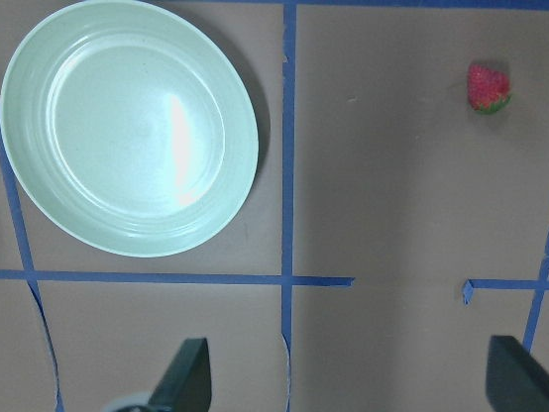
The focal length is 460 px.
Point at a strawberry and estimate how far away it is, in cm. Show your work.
Pixel: (488, 84)
Edges: (489, 68), (489, 113)
Apparent size = 113 − 68 = 45 px
True size ≈ 3.3 cm
Distance = focal length × true size ÷ apparent size = 460 × 3.3 ÷ 45 = 33.7 cm
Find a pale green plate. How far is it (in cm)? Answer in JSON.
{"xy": [129, 121], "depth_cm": 37.3}
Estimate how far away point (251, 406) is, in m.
0.49
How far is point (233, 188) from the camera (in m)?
0.38
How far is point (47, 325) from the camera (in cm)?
45.2
